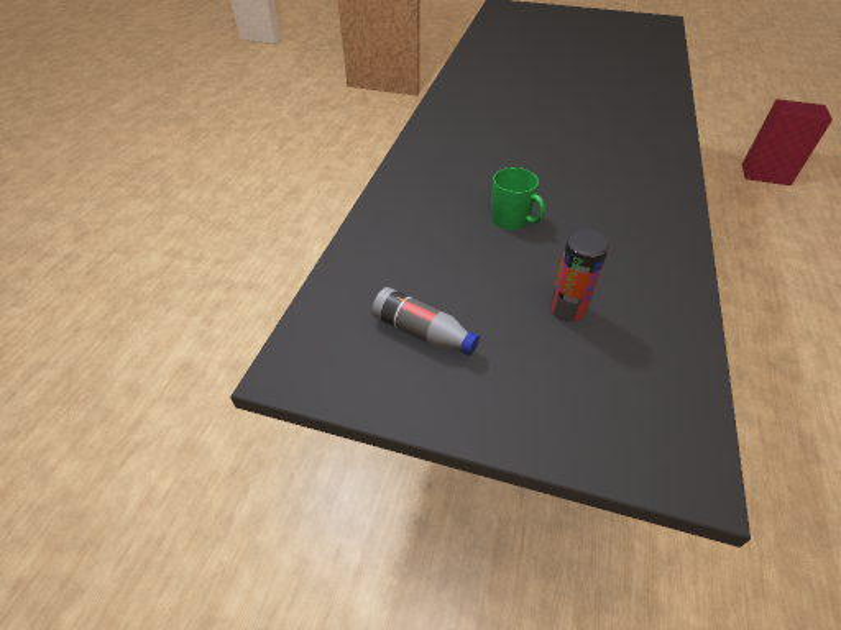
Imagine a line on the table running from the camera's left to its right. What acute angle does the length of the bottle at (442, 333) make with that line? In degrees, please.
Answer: 32°
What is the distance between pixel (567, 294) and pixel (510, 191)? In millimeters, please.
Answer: 221 mm
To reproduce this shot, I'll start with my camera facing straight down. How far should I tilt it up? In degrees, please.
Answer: 42°
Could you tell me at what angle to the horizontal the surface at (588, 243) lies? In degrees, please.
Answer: 2°
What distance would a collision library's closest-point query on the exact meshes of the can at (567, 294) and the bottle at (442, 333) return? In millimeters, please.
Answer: 131 mm
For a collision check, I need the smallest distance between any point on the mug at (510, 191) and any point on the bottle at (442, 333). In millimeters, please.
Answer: 249 mm
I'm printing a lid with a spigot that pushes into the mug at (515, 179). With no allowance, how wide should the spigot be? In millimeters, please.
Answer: 71 mm
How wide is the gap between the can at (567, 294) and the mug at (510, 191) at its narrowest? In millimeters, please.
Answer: 151 mm
